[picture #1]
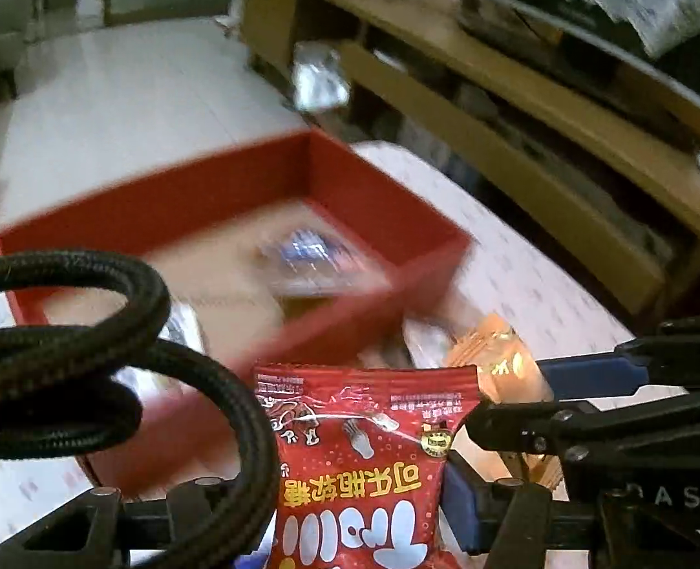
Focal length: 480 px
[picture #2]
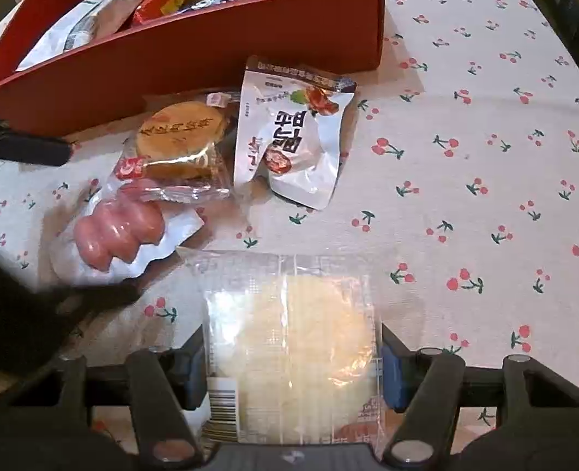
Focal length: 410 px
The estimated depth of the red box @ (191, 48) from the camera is eight inches.
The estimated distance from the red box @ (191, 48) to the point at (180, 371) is seven inches.
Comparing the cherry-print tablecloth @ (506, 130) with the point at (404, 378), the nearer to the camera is the point at (404, 378).
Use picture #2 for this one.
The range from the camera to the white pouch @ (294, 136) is nine inches.
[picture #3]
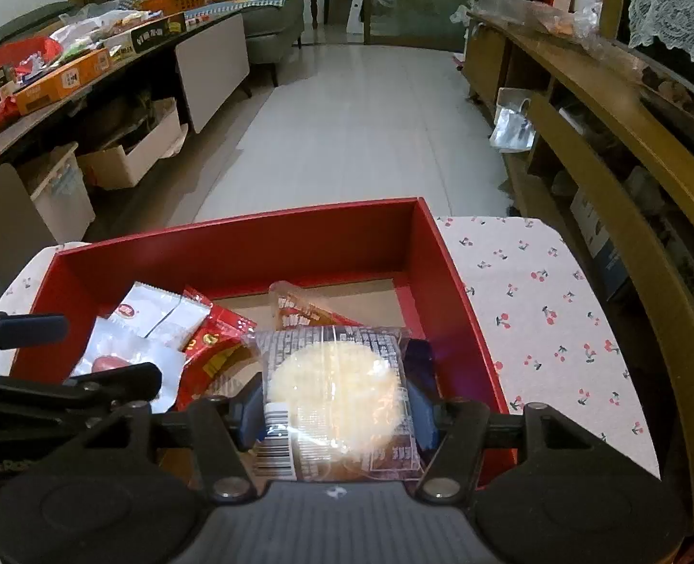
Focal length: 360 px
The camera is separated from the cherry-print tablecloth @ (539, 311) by ten inches.
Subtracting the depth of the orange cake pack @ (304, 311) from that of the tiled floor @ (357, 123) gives thirty-five inches.
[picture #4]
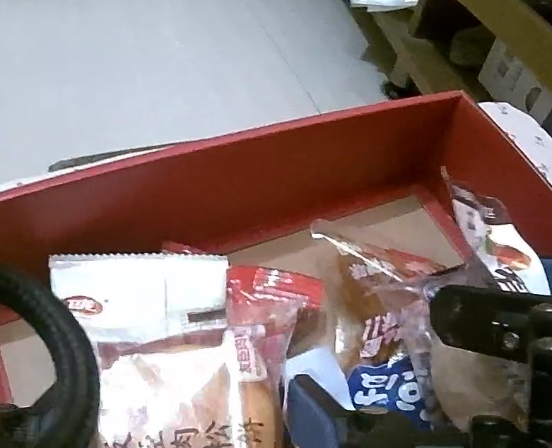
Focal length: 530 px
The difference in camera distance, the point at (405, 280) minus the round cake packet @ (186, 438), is four inches.
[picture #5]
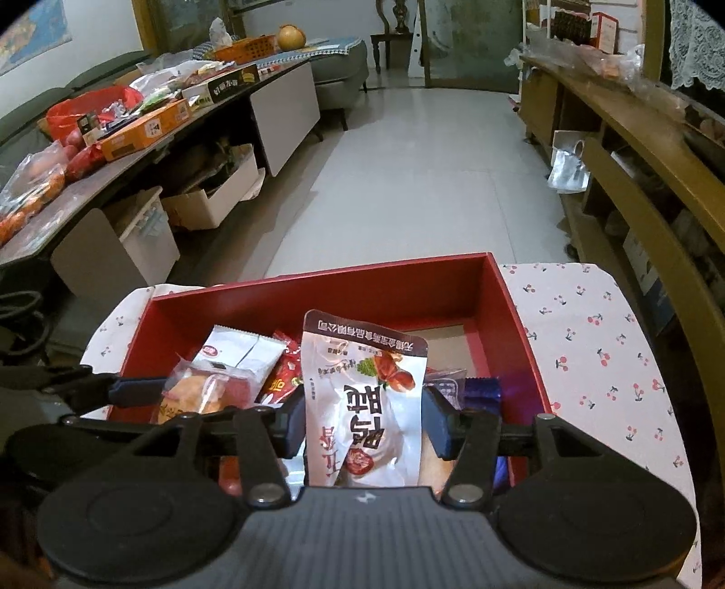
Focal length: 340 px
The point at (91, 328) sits fifteen inches from the camera.
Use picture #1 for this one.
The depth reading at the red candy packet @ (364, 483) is five inches.
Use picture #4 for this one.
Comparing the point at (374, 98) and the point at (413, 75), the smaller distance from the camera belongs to the point at (413, 75).
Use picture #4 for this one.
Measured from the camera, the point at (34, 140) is twenty-seven inches away.
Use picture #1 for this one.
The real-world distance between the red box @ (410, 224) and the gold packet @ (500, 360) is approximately eight inches.
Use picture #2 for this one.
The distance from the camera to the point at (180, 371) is four inches.
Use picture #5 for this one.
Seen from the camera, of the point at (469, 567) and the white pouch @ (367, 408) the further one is the white pouch @ (367, 408).
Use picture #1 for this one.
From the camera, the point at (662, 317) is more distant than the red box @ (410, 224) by three inches.
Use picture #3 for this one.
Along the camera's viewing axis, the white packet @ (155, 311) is nine inches out.
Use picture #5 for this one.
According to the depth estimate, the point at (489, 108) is sixty-one inches from the camera.
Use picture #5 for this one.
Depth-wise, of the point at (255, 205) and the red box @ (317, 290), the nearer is the red box @ (317, 290).
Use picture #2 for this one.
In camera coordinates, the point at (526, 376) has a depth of three inches.
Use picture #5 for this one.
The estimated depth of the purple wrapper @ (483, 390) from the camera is nine inches.
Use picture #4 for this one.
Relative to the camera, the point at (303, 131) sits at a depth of nine inches.
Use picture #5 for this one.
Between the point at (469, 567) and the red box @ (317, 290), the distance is nine inches.
